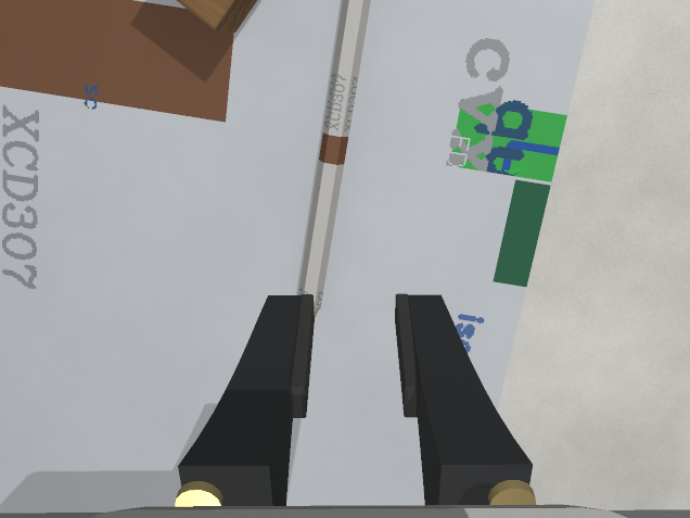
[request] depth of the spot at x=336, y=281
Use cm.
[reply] 26.9cm
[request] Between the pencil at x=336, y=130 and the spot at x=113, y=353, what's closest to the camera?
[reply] the pencil at x=336, y=130
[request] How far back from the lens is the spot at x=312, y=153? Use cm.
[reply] 25.5cm
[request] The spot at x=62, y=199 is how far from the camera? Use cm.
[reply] 26.7cm
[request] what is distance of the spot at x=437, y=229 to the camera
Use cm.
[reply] 26.0cm
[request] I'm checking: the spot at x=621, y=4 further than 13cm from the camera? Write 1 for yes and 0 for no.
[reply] 1
